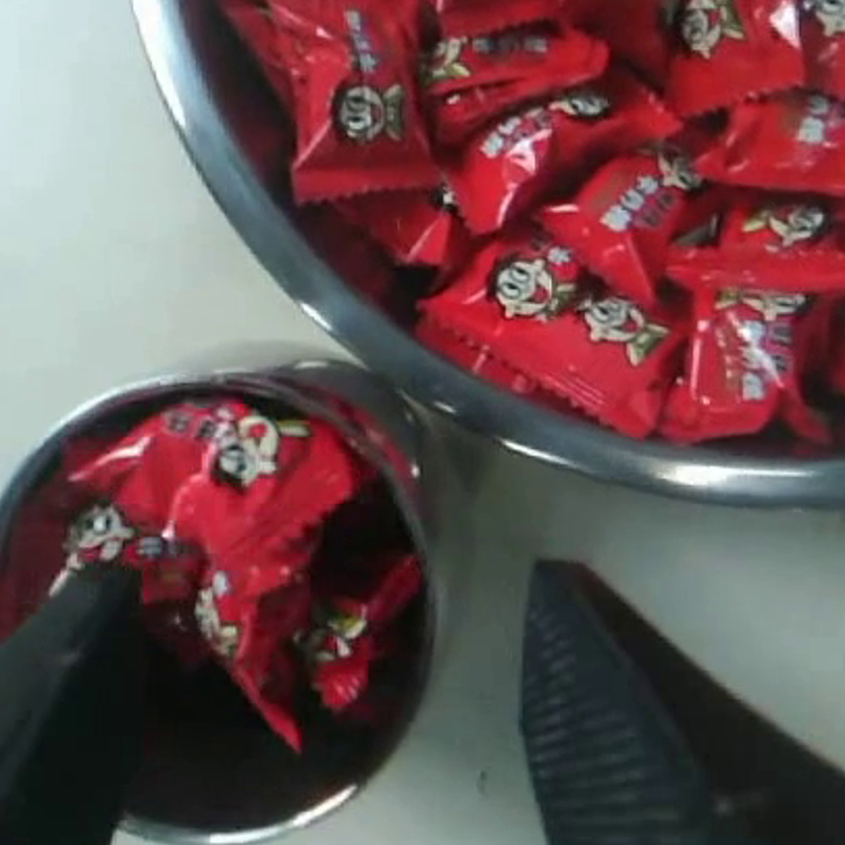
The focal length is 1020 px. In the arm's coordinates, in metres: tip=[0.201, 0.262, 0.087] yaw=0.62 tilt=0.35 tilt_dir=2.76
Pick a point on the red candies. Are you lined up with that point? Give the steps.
Red candies: at (573, 302)
Spot straight below the gripper: (380, 551)
Error right in the picture ≈ 0.030 m
Error up in the picture ≈ 0.040 m
Picture right, in the arm's axes = (cos(yaw), sin(yaw)) = (cos(0.62), sin(0.62)) = (0.814, 0.581)
Picture up, in the arm's axes = (-sin(yaw), cos(yaw)) = (-0.581, 0.814)
Move = error right * picture right + error up * picture up = 0.030 * (0.814, 0.581) + 0.040 * (-0.581, 0.814) = (0.001, 0.050) m
Goal = tip + move = (0.201, 0.262) + (0.001, 0.050) = (0.202, 0.312) m
Distance to move = sqrt(0.001^2 + 0.050^2) = 0.050 m
Lined up (within 0.02 m)? 0.050 >= 0.02, so no
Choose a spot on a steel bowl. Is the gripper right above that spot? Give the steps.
Steel bowl: at (223, 155)
Spot straight below the gripper: (380, 551)
Error right in the picture ≈ -0.034 m
Error up in the picture ≈ 0.065 m
Picture right, in the arm's axes = (cos(yaw), sin(yaw)) = (cos(0.62), sin(0.62)) = (0.814, 0.581)
Picture up, in the arm's axes = (-sin(yaw), cos(yaw)) = (-0.581, 0.814)
Move = error right * picture right + error up * picture up = -0.034 * (0.814, 0.581) + 0.065 * (-0.581, 0.814) = (-0.065, 0.033) m
Goal = tip + move = (0.201, 0.262) + (-0.065, 0.033) = (0.136, 0.295) m
Distance to move = sqrt((-0.065)^2 + 0.033^2) = 0.073 m
Lined up (within 0.02 m)? 0.073 >= 0.02, so no
